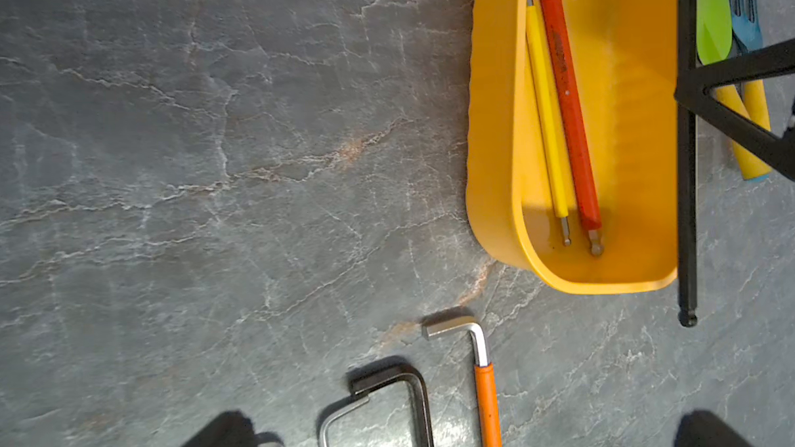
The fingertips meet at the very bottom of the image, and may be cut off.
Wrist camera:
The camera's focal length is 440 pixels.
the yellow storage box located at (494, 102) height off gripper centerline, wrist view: 0.015 metres up
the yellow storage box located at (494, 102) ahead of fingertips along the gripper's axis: 0.175 metres
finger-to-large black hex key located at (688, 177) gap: 0.198 metres
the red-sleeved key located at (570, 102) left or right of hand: right
